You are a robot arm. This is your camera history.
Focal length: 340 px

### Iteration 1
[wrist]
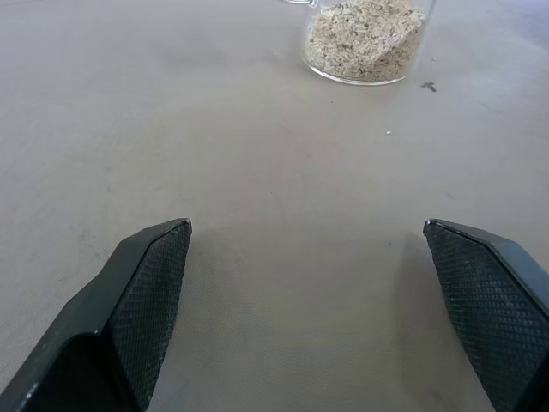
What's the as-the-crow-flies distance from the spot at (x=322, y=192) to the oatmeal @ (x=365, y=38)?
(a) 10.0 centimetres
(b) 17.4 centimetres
a
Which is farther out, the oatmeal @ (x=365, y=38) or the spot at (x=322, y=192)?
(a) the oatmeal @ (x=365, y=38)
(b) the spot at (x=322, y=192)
a

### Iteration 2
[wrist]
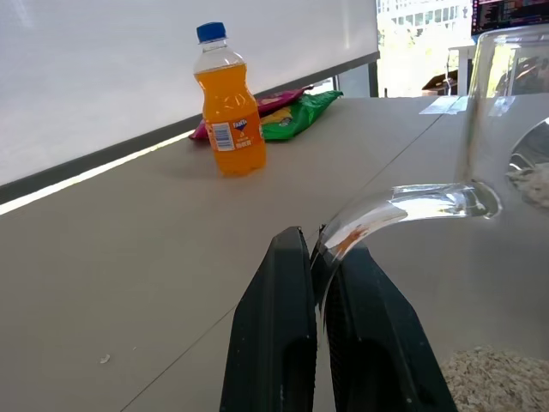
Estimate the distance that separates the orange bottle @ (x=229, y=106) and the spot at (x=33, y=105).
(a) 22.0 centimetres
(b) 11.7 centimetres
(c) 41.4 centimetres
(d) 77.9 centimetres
c
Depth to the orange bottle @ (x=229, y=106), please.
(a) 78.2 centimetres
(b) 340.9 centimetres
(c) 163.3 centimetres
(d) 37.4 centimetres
d
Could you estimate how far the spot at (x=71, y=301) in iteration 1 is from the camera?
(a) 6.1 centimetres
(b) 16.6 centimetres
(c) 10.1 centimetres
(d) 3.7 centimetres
a
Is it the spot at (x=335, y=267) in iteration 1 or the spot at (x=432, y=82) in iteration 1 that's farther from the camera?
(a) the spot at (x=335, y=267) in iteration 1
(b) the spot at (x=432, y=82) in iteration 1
b
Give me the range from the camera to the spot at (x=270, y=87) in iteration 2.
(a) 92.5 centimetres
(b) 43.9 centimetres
a
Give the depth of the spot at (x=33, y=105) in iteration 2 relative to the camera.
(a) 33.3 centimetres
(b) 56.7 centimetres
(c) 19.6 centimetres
b
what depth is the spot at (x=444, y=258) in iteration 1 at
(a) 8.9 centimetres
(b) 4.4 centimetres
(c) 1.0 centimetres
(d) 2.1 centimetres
a
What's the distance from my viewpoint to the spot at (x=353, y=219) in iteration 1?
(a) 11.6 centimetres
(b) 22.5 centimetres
a
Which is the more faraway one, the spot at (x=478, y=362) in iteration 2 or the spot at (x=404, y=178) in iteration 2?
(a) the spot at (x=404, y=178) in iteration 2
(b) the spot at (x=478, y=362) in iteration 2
a
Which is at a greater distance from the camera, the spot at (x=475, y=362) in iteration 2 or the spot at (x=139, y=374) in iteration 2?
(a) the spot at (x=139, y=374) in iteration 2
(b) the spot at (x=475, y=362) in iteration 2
a
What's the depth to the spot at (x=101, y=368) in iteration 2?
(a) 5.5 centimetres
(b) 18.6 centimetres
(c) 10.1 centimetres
b
